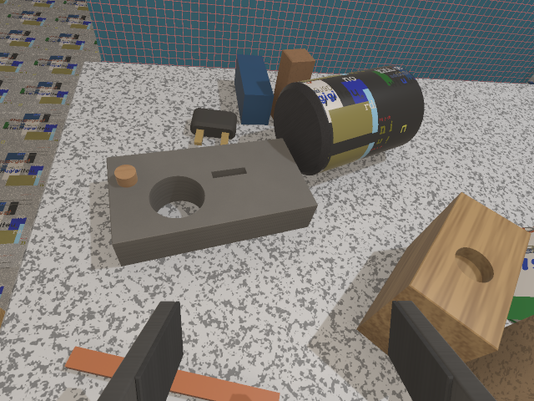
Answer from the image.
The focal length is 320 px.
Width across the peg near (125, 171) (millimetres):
13
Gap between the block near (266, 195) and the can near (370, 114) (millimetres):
6
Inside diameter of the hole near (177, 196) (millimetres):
35
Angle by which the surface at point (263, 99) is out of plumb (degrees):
2
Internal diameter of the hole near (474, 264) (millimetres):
20
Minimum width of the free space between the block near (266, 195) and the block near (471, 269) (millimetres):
67
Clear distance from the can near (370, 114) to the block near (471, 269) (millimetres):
74
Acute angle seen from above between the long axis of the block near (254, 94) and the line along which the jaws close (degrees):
81
